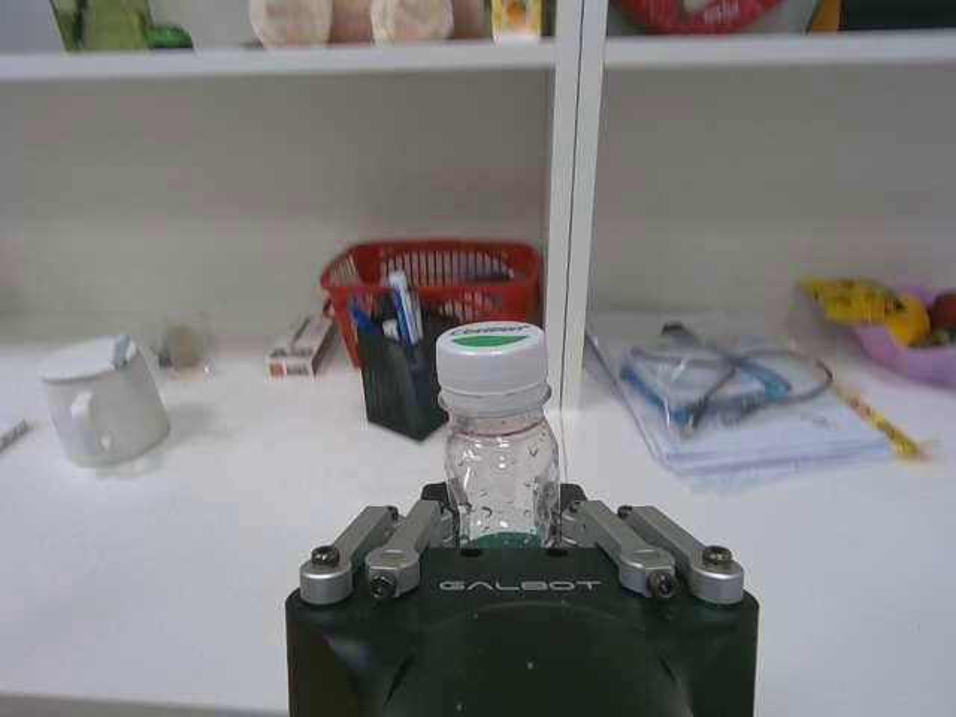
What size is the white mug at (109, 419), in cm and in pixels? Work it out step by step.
True span ≈ 11.7 cm
Endpoints: (83, 344), (125, 462)
Span in pixels = √((125 - 83)² + (462 - 344)²) = 125 px
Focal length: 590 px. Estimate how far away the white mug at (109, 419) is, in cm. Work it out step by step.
Depth = focal length · true span / span in pixels = 590 · 11.7 / 125 = 55.2 cm
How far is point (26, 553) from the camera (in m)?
0.447
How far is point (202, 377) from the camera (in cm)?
68.9
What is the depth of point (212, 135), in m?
0.733
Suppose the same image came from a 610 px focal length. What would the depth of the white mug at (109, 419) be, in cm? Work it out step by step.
Depth = focal length · true span / span in pixels = 610 · 11.7 / 125 = 57.1 cm
